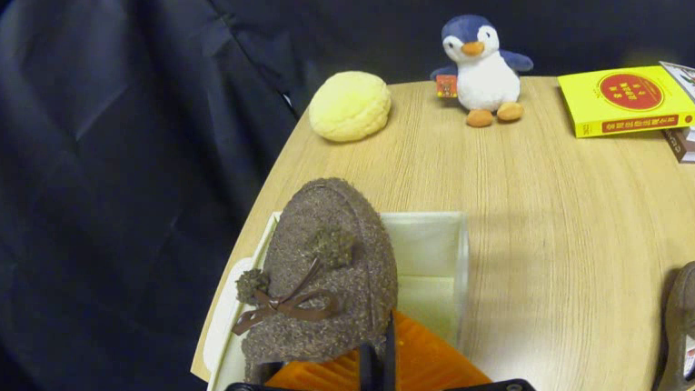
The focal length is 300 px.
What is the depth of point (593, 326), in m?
0.251
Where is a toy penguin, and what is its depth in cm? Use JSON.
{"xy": [483, 71], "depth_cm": 45.5}
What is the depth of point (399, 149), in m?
0.531
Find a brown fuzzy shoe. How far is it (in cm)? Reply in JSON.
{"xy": [322, 271], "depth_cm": 12.7}
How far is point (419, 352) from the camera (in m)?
0.098
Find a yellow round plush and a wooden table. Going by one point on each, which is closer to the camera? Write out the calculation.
Yellow round plush: pixel (350, 106), depth ≈ 51.3 cm
Wooden table: pixel (567, 235), depth ≈ 34.0 cm
Compare the depths: 34.0 < 51.3
Closer: wooden table
